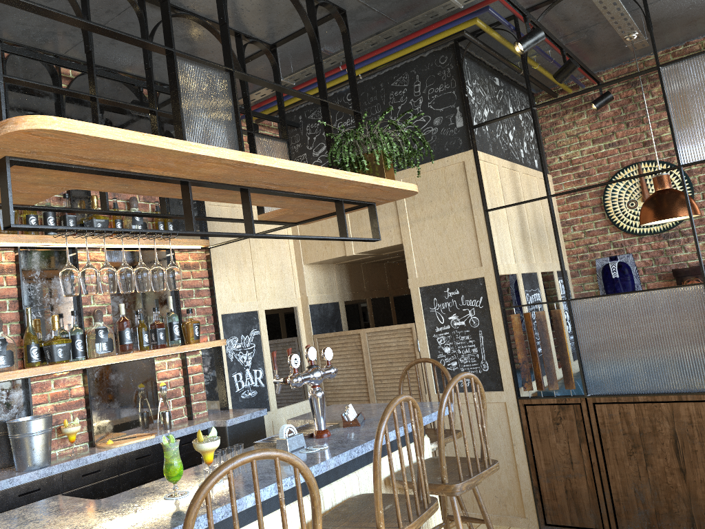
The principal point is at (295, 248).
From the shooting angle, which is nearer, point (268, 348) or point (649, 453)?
point (649, 453)

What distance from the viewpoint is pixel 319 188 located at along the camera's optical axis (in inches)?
115

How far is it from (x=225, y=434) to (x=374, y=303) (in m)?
2.50

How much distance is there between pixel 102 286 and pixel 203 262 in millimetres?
2298

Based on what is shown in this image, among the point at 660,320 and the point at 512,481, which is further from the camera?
the point at 512,481

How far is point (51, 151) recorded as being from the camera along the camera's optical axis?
6.15 ft

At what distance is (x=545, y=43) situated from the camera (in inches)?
180

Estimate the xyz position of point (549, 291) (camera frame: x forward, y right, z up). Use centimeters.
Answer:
(492, 206, -35)

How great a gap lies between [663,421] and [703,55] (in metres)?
2.07

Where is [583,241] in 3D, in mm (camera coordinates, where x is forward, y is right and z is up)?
(5376, 2557, 66)

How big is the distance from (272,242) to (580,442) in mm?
2628

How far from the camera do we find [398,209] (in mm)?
4546

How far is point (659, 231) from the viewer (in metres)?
4.99

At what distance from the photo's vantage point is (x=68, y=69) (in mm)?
3538

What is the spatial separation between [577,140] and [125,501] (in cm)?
489

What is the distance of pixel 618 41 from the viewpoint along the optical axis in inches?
186

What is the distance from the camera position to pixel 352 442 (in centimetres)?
259

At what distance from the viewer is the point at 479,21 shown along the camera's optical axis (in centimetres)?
382

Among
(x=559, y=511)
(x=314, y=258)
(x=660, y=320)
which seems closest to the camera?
(x=660, y=320)

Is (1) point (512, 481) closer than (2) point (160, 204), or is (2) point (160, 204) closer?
(2) point (160, 204)

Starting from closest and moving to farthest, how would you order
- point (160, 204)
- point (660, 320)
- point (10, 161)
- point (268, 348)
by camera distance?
point (10, 161)
point (160, 204)
point (660, 320)
point (268, 348)

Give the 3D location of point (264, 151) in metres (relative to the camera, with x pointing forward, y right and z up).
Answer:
(3.72, -0.19, 0.60)

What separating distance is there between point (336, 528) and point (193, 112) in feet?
5.65
